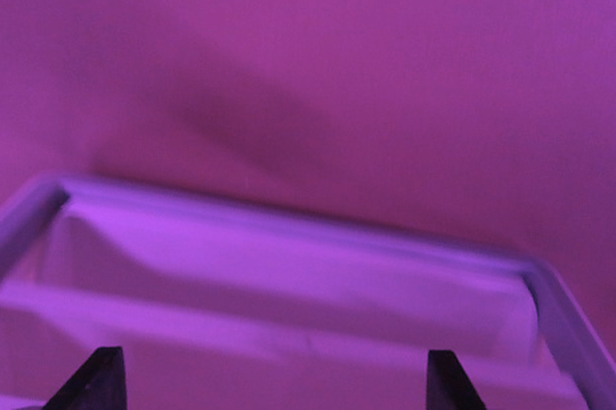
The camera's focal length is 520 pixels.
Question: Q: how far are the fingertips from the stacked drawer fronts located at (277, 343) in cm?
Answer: 4.6 cm

